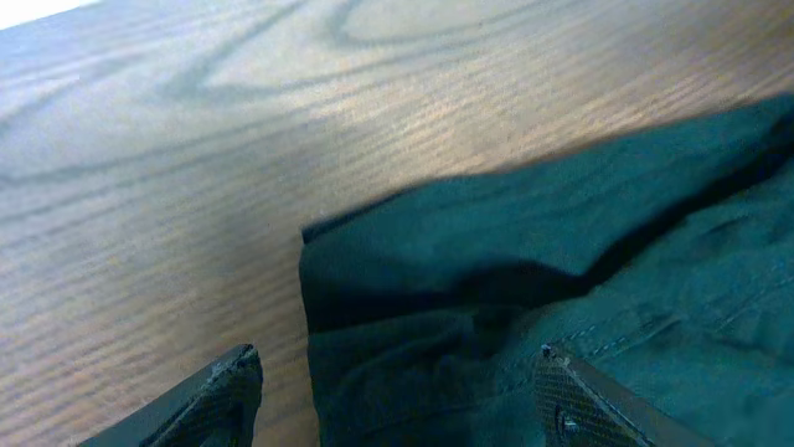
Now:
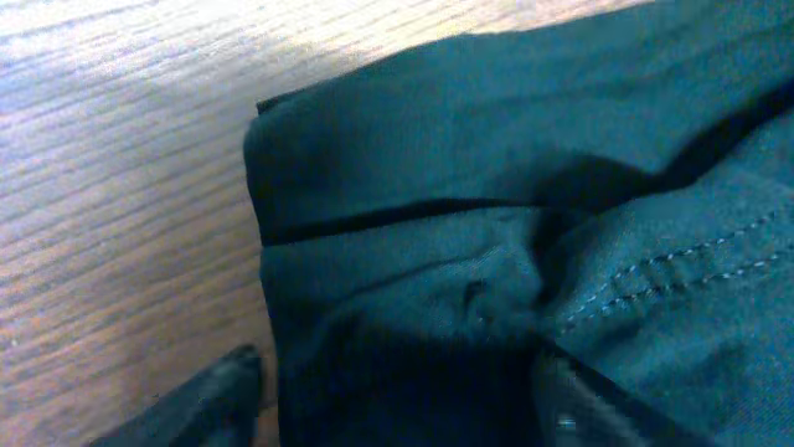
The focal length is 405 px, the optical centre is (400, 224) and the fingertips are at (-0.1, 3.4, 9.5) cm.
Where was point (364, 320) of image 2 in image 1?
[368, 380]
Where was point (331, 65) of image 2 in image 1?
[353, 194]
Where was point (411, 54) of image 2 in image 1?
[407, 200]
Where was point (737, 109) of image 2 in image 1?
[646, 220]
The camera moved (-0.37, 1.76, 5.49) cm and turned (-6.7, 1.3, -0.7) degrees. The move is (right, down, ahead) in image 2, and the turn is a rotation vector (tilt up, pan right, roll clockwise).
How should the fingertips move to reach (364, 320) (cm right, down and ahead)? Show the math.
Same point in image 1: (368, 380)
Lens distortion: small
Corrected for the turn = (368, 380) rotated by (6.7, -1.3, 0.7) degrees = (359, 328)
Shift in y = 328 − 320 = 8 px, too small to triangulate
Estimated depth ≈ 9.3 cm
Right of the camera = (x − centre x) × depth / focal length = (364 − 400) × 9.3 / 405 = -0.8 cm
Down from the camera = (y − centre y) × depth / focal length = (320 − 224) × 9.3 / 405 = 2.2 cm
Offset = (right, down, depth) − fingertips = (-0.8, 2.2, 9.3) − (-0.1, 3.4, 9.5) = (-0.7, -1.2, -0.2) cm
If I closed now, would that point be between the fingertips? maybe
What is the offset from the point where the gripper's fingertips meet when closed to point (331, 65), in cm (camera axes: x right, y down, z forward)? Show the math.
Same point in image 1: (353, 194)
Lens distortion: small
Corrected for the turn = (353, 194) rotated by (6.7, -1.3, 0.7) degrees = (344, 145)
Shift in y = 145 − 65 = 80 px
Pixels from centre = 145 − 224 = -79 px
Depth = (focal length × move down − pixels from centre × move ahead) / shift = (405 × 1.76 − (-79) × 5.49) / 80 = (712.8 − (-433.71)) / 80 = 1146.51 / 80 = 14.3 cm
Right of the camera = (x − centre x) × depth / focal length = (331 − 400) × 14.3 / 405 = -2.4 cm
Down from the camera = (y − centre y) × depth / focal length = (65 − 224) × 14.3 / 405 = -5.6 cm
Offset = (right, down, depth) − fingertips = (-2.4, -5.6, 14.3) − (-0.1, 3.4, 9.5) = (-2.3, -9.0, 4.8) cm
If I closed now, would that point be between the fingertips? no
